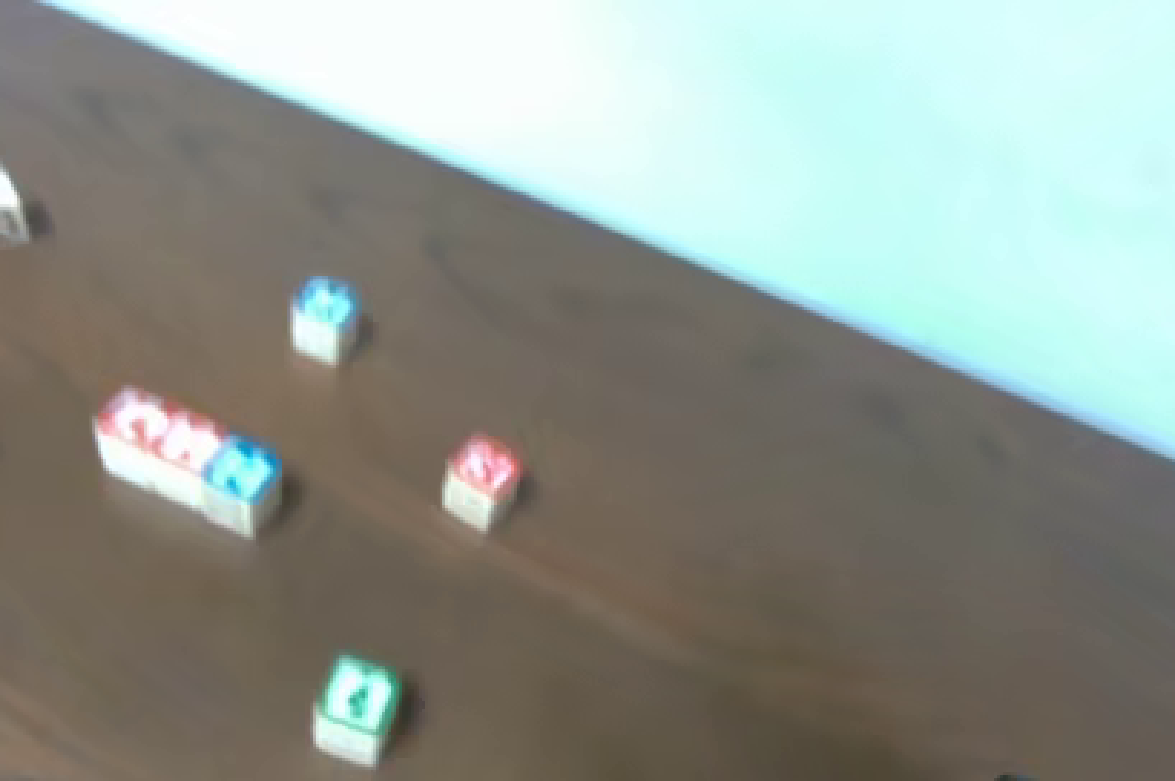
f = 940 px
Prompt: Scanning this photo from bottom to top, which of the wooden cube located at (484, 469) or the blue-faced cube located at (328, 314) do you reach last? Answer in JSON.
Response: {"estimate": "the blue-faced cube"}

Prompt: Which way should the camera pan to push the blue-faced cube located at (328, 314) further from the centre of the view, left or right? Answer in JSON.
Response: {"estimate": "right"}

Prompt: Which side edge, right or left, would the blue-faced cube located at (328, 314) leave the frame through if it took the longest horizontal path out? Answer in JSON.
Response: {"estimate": "right"}

